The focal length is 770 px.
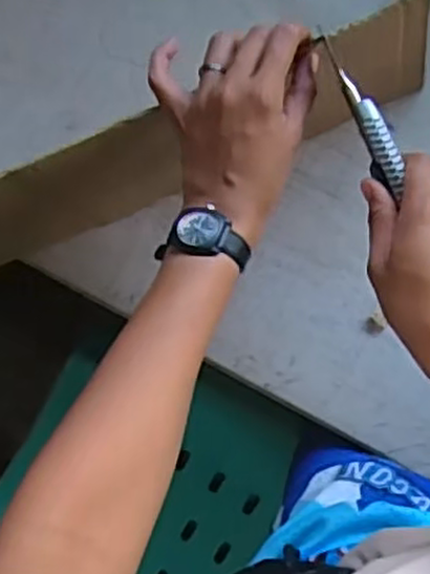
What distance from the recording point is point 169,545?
0.963 meters

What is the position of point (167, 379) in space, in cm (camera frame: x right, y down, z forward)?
(-2.6, 5.1, 41.9)

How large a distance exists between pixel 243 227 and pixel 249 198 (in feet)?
0.059

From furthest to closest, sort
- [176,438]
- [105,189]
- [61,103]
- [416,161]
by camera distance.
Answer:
[61,103]
[105,189]
[416,161]
[176,438]

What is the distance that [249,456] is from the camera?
3.059ft

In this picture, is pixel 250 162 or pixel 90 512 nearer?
pixel 90 512

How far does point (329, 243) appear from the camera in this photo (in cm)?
63.3

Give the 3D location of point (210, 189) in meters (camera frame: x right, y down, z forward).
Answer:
(-0.003, -0.060, 0.485)

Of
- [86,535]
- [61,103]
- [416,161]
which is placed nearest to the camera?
[86,535]

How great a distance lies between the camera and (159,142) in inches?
22.11

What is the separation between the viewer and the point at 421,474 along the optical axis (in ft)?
2.061

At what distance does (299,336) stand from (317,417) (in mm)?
69

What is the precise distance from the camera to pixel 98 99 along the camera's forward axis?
671mm

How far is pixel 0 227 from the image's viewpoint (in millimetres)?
605

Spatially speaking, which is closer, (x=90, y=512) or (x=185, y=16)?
(x=90, y=512)

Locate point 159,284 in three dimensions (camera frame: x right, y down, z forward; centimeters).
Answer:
(-3.3, -0.1, 45.7)

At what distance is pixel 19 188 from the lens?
56.8cm

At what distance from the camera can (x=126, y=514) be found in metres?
0.379

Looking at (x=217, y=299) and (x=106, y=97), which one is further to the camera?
(x=106, y=97)

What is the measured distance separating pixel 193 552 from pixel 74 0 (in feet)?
2.143

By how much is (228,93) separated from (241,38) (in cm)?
4.9

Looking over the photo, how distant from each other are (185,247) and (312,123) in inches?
8.85

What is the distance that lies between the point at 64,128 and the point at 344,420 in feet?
1.128
